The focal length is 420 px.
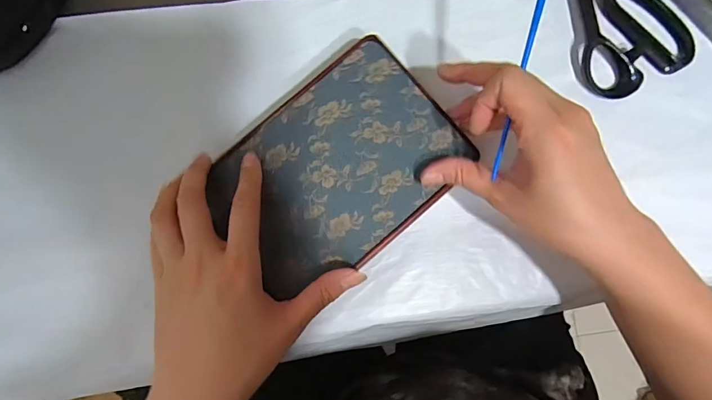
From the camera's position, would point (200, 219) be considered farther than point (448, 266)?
No

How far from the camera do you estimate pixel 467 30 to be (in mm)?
348

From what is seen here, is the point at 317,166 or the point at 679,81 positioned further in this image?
the point at 679,81

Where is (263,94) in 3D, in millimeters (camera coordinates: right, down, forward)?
(-77, -87, 342)

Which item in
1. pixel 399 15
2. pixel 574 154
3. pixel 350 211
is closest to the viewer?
pixel 574 154

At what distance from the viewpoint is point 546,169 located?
0.815 feet

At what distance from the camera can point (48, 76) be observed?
1.038ft

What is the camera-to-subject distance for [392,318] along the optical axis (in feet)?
1.105

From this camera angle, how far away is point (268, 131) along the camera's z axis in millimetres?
306

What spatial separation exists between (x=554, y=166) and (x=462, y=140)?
0.081 meters

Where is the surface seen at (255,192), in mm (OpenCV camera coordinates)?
(-68, -5, 278)

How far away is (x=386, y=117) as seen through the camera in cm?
31.5

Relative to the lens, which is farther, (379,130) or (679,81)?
(679,81)

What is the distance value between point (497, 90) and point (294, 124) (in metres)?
0.140

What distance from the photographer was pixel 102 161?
324 mm

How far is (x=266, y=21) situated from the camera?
337mm

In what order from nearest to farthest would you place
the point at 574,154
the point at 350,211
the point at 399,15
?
the point at 574,154, the point at 350,211, the point at 399,15

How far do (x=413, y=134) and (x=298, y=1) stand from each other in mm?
144

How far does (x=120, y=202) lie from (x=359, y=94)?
21.1 cm

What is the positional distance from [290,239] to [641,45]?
1.071ft

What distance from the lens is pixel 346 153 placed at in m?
0.311

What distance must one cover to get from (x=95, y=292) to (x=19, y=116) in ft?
0.490

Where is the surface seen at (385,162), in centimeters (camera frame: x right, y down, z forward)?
(2.1, -2.8, 31.3)
